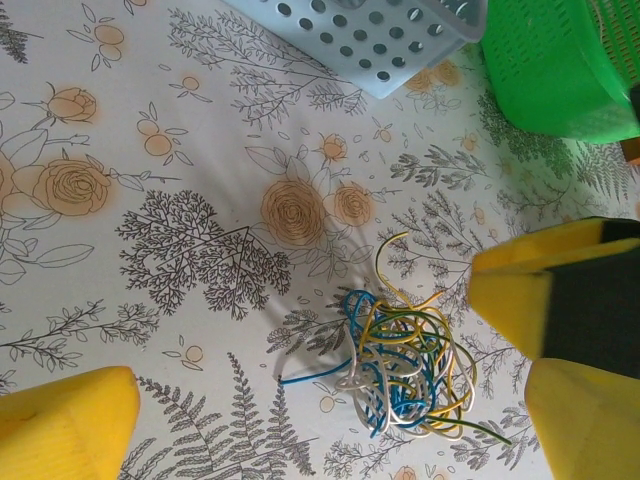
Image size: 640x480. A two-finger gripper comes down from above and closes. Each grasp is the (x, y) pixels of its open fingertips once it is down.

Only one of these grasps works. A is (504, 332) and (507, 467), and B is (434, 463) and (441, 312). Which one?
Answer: B

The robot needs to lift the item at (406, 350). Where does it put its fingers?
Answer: [[430, 304], [431, 457]]

